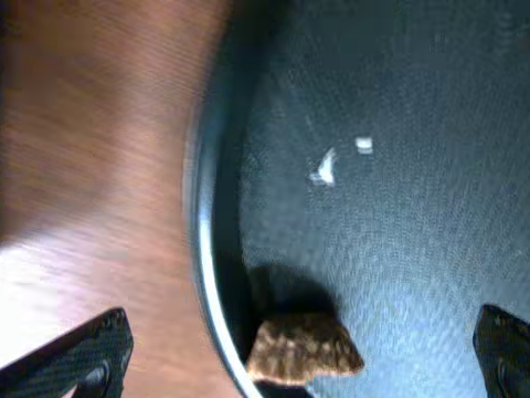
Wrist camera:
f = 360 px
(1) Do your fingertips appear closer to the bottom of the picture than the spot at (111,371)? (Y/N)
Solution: N.
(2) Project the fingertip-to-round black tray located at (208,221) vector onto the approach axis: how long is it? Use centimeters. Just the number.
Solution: 4
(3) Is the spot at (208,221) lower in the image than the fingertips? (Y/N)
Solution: N.
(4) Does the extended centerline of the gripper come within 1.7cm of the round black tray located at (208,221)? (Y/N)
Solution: N.
